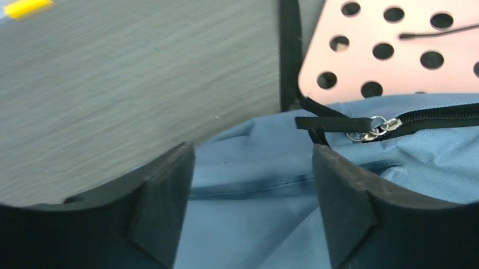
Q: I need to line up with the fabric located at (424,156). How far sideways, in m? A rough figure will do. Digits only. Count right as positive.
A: +0.10
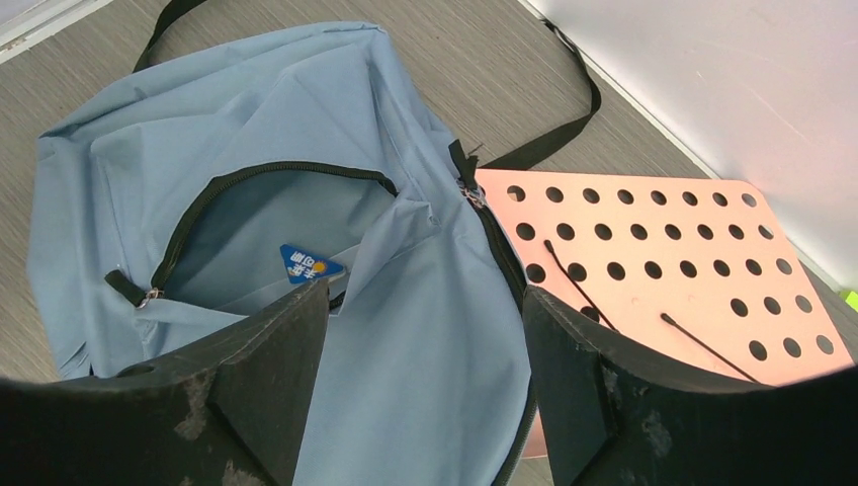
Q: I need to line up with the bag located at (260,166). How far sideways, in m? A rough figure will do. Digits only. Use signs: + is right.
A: -0.10
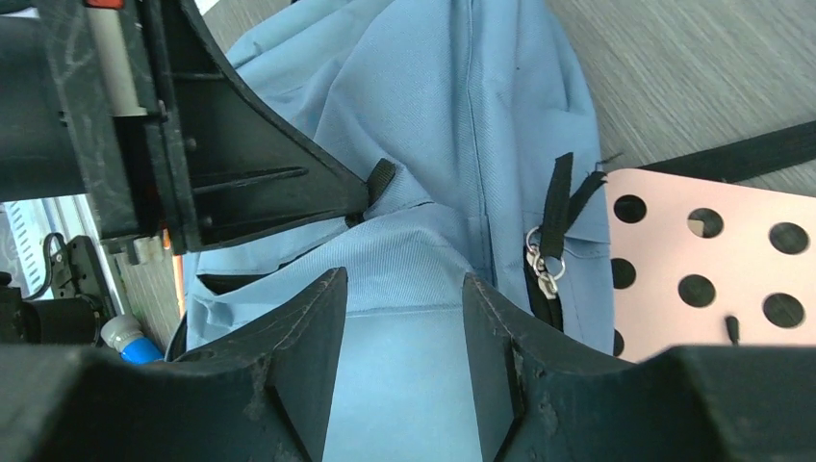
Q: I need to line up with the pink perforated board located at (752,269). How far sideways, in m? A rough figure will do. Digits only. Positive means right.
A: +0.20
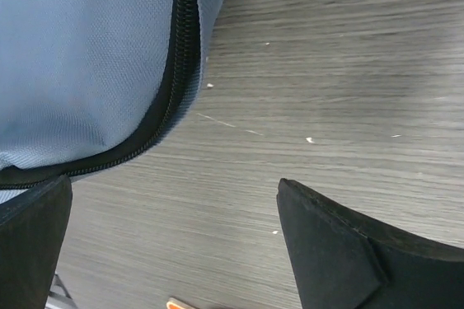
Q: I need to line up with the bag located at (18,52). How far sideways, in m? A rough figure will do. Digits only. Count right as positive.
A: -0.07
